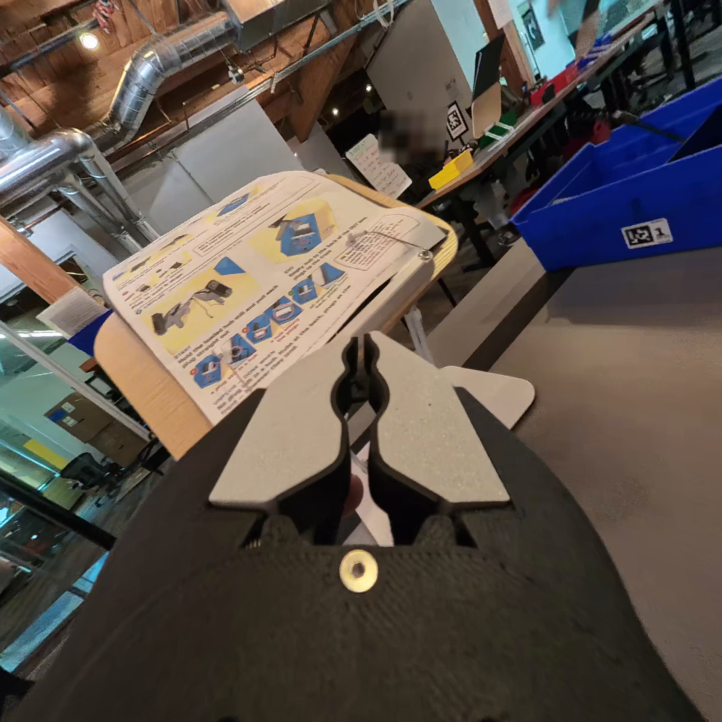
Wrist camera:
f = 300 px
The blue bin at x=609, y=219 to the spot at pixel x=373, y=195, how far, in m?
0.276 m
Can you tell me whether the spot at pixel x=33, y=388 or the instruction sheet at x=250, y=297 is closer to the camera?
the instruction sheet at x=250, y=297
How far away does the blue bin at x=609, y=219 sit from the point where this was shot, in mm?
350 mm
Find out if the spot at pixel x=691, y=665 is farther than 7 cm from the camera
yes
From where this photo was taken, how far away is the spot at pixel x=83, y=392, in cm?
316.0 cm
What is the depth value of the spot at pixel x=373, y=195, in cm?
36.4 cm
